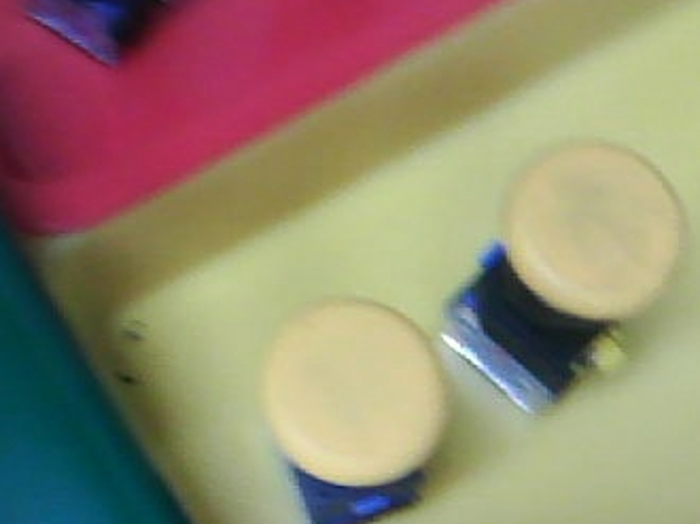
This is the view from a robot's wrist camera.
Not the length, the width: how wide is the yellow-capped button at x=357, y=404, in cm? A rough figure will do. 4 cm or so.
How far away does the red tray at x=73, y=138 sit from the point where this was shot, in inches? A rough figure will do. I'd estimate 12 in.
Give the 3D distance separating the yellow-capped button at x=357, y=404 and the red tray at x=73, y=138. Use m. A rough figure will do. 0.14 m
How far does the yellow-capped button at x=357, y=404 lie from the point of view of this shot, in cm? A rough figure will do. Roughly 21 cm.
